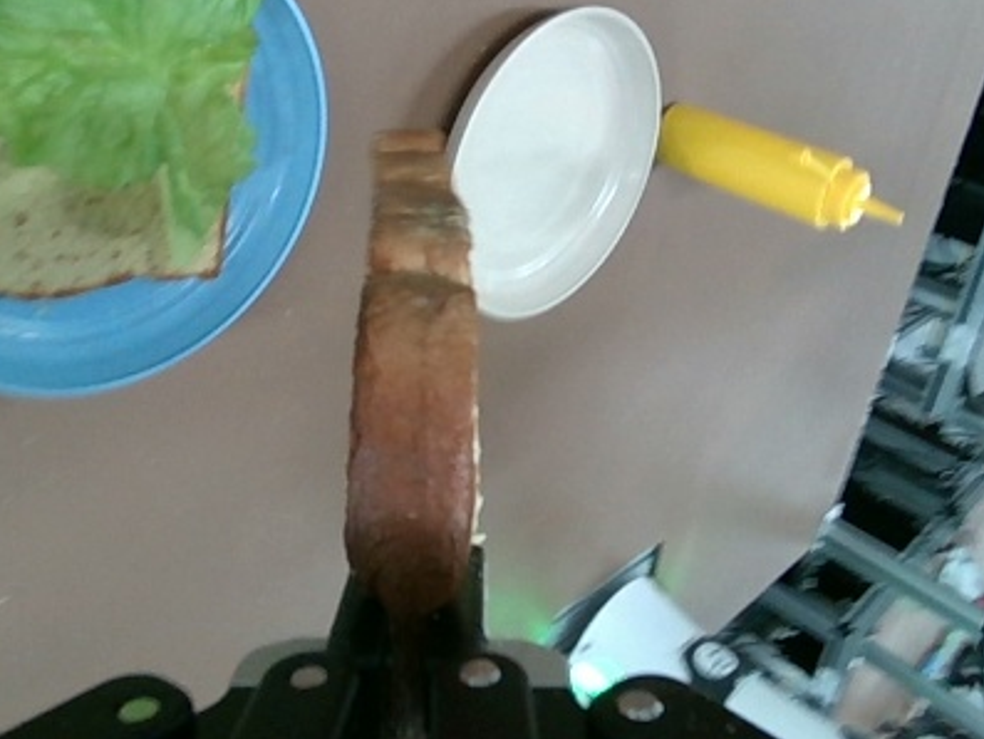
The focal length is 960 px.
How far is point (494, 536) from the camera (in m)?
0.788
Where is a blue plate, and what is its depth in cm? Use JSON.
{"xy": [102, 338], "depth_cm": 41.9}
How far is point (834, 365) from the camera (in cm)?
133.9
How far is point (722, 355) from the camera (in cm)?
101.5
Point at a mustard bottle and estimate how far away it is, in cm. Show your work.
Location: (806, 182)
Opposite edges: (770, 207), (792, 141)
Apparent span = √((792 − 770)² + (207 − 141)²) = 70 px
Real span ≈ 4.9 cm
Distance = focal length × real span / apparent span = 960 × 4.9 / 70 = 67.2 cm
